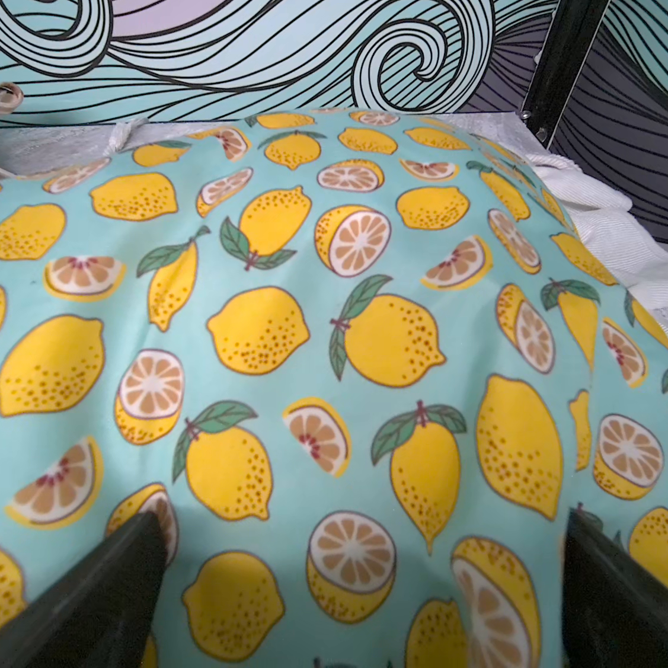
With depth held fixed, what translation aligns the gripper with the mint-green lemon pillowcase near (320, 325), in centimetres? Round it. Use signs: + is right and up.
[0, 4]

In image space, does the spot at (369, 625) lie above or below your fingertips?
below

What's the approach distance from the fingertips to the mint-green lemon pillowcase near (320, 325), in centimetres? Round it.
3

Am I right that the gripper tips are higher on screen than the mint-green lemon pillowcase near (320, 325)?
no

